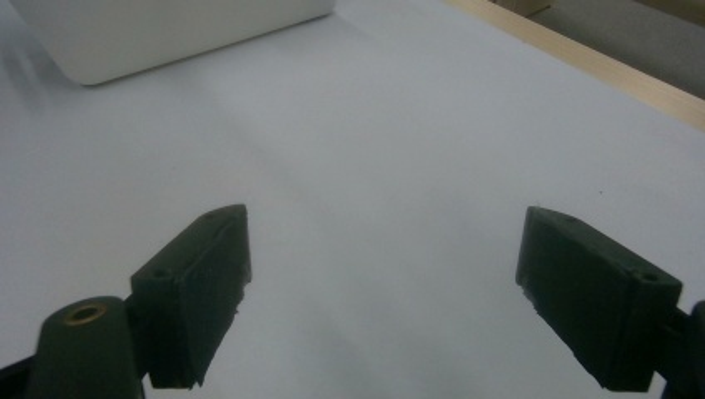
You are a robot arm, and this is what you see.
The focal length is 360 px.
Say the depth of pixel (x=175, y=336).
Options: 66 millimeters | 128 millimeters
66 millimeters
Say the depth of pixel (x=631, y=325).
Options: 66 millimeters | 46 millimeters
66 millimeters
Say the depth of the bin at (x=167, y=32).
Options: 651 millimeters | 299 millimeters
299 millimeters
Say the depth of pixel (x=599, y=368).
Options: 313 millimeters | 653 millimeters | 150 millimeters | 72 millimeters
72 millimeters
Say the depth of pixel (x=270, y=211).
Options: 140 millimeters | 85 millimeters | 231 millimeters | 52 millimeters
231 millimeters
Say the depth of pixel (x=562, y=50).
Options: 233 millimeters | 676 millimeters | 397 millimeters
397 millimeters
